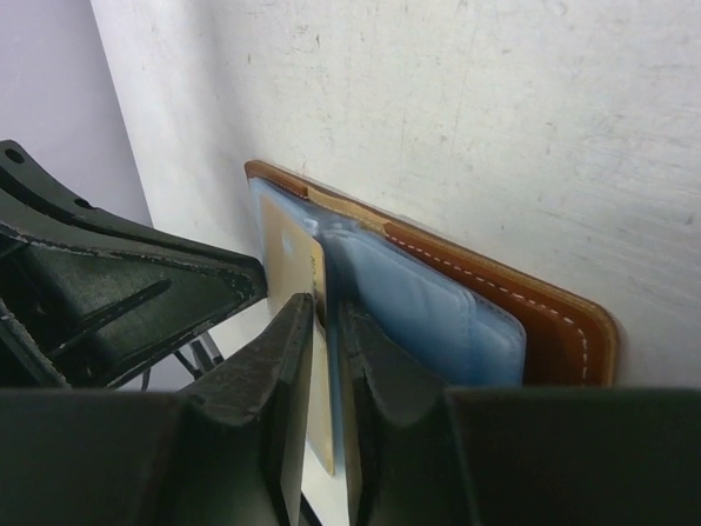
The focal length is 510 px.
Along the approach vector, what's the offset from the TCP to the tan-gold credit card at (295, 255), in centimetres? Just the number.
1.9
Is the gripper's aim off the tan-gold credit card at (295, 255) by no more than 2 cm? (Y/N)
Y.
